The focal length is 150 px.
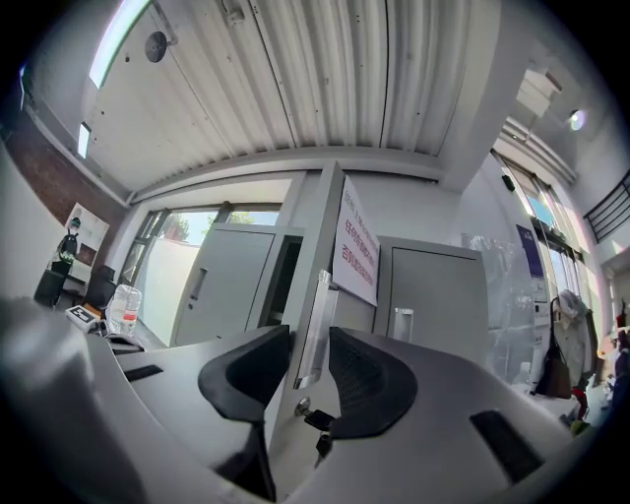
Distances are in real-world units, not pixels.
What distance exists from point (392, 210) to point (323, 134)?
821 mm

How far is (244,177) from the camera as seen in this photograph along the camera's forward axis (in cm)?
130.6

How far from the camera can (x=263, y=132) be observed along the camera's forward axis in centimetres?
105.3

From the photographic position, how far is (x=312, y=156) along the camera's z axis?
107.5 centimetres

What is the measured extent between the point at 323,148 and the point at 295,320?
137.7 centimetres

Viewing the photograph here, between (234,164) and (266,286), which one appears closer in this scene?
(266,286)

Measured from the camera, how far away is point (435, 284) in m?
0.289

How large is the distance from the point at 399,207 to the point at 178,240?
2.596m

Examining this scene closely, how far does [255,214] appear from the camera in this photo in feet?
5.178

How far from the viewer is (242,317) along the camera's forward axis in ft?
1.127

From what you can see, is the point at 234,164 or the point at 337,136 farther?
the point at 234,164

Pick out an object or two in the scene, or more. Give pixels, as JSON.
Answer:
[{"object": "key", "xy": [320, 418]}, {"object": "paper notice", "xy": [355, 245]}, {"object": "upright metal door handle", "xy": [318, 315]}]

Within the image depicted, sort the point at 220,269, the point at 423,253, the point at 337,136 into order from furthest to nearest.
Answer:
the point at 337,136, the point at 220,269, the point at 423,253

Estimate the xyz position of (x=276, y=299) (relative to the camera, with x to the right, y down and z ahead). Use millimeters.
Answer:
(-99, 125, 393)

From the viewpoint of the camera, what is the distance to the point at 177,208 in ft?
6.464

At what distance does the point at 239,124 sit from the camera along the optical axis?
98.4cm

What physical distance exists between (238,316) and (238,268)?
13.6cm

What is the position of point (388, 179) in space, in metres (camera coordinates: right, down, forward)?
(0.593, -0.582, 1.020)
